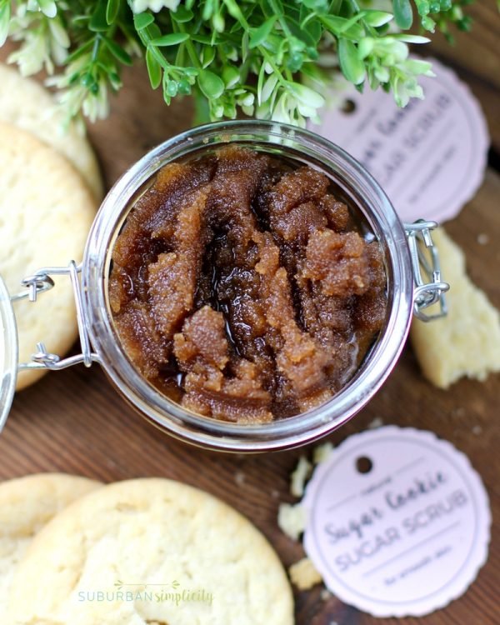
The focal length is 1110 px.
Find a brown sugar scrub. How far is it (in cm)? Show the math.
Location: (246, 286)
Edge pixels: (141, 198), (353, 373)
Size in the image = √((353 − 141)² + (373 − 198)²) = 275 px
Actual size ≈ 6.1 cm
Distance = focal length × actual size / size in the image = 1110 × 6.1 / 275 = 24.6 cm
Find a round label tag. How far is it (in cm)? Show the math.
Location: (397, 522)
Edge pixels: (357, 434), (437, 607)
Size in the image = √((437 − 357)² + (607 − 434)²) = 191 px
Actual size ≈ 5.3 cm
Distance = focal length × actual size / size in the image = 1110 × 5.3 / 191 = 30.8 cm
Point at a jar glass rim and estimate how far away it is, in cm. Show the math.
Location: (284, 426)
Edge pixels: (204, 446), (297, 128)
Size in the image = √((297 − 204)² + (446 − 128)²) = 331 px
Actual size ≈ 7.5 cm
Distance = focal length × actual size / size in the image = 1110 × 7.5 / 331 = 25.2 cm
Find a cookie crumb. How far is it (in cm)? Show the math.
Location: (300, 477)
Edge pixels: (294, 496), (305, 457)
Size in the image = √((305 − 294)² + (496 − 457)²) = 41 px
Actual size ≈ 1.1 cm
Distance = focal length × actual size / size in the image = 1110 × 1.1 / 41 = 29.8 cm
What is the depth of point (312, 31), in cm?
24.4
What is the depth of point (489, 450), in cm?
31.0
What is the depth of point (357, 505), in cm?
30.4
